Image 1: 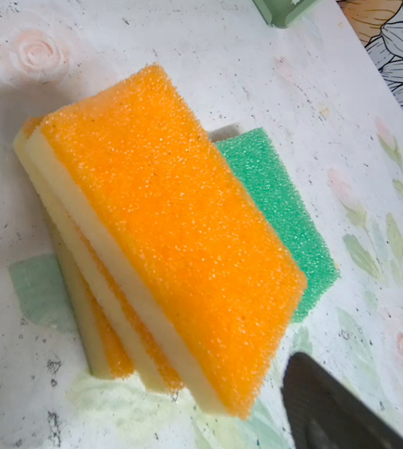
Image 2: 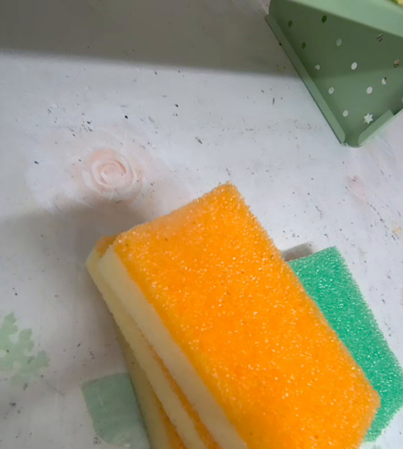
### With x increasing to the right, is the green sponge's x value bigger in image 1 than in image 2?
No

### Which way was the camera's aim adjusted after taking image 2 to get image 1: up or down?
Down

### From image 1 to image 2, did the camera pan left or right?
Left

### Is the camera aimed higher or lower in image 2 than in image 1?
Higher

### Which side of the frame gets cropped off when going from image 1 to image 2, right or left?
Right

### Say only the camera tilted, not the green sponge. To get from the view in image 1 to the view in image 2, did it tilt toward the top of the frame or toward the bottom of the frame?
Toward the top of the frame

